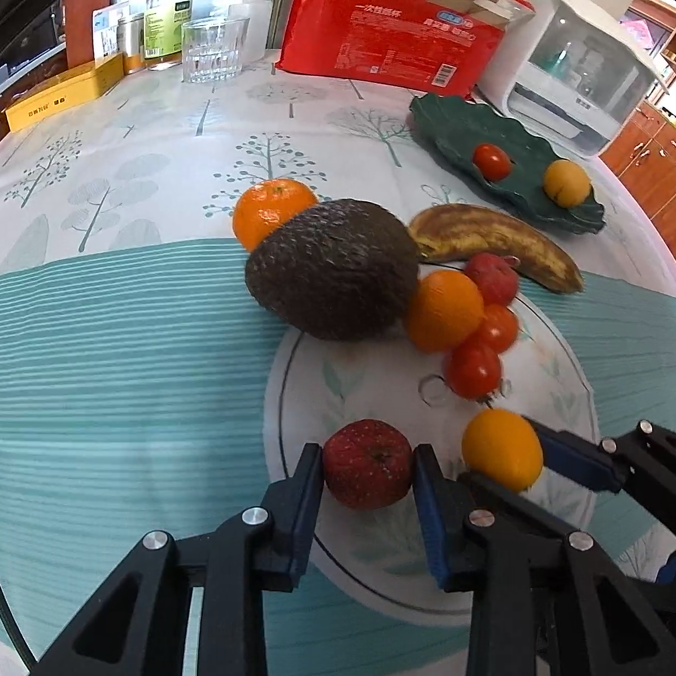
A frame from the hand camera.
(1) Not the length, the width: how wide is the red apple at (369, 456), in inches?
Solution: 1.2 in.
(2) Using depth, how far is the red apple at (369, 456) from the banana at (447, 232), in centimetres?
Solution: 13.4 cm.
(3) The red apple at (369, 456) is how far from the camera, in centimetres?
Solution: 10.7 cm.
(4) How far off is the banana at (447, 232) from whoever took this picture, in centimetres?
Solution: 17.5 cm.
